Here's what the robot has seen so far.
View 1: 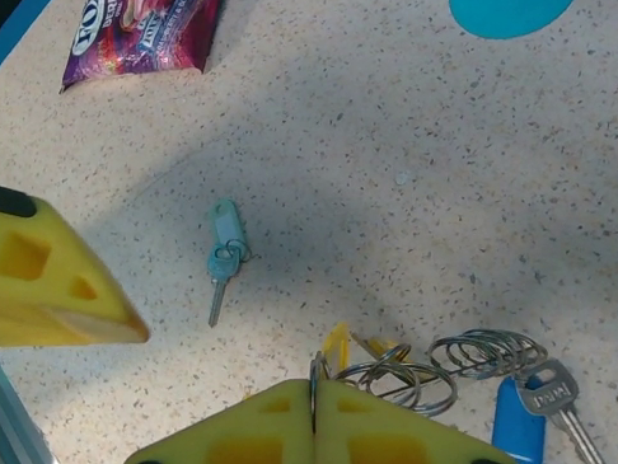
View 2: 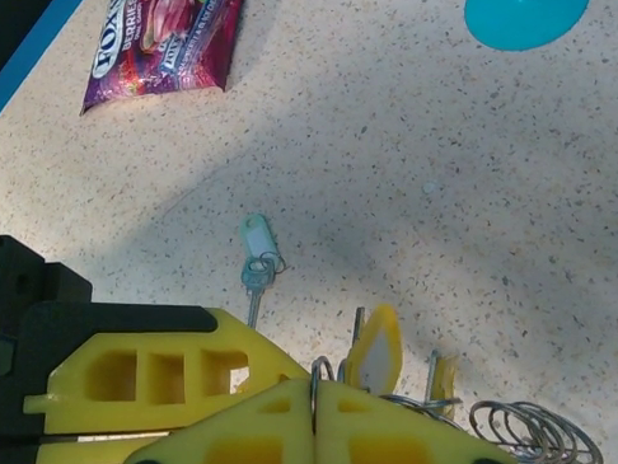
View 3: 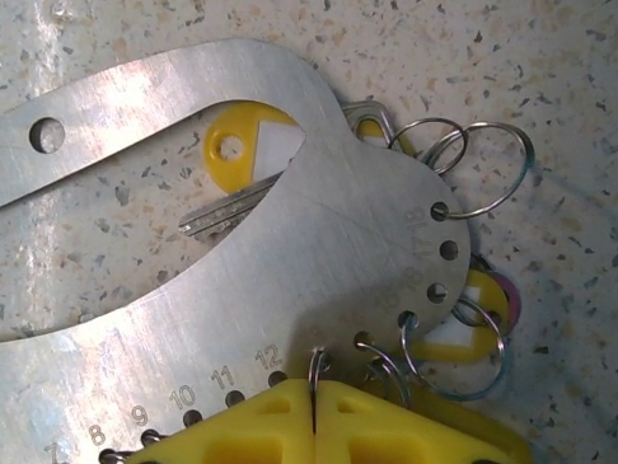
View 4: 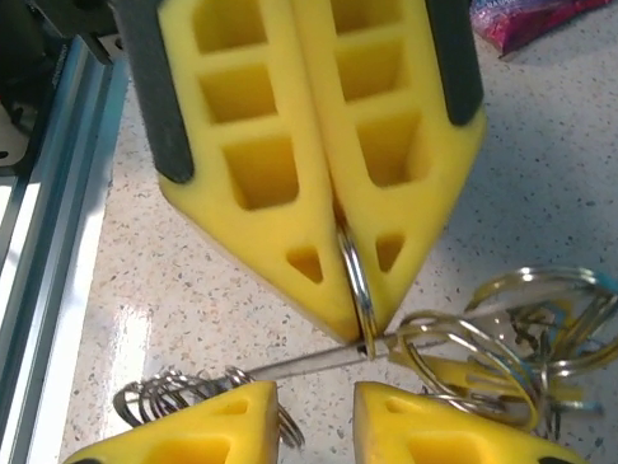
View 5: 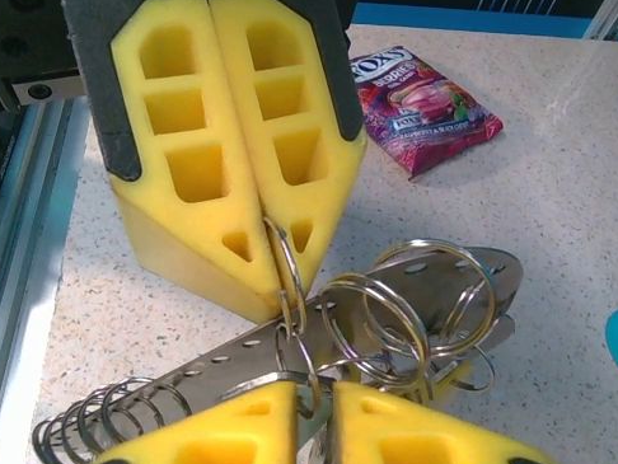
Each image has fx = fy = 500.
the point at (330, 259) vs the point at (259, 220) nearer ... the point at (259, 220)
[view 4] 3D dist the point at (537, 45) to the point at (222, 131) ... 37 cm
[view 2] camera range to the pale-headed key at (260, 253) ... 34 cm
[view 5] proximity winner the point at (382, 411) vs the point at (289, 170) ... the point at (382, 411)
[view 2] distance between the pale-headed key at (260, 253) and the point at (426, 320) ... 12 cm
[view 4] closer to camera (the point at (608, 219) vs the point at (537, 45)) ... the point at (608, 219)
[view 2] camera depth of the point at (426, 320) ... 28 cm
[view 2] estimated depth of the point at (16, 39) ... 57 cm
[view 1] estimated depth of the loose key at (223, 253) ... 33 cm
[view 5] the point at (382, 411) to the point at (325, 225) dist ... 4 cm
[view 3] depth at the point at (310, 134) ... 11 cm
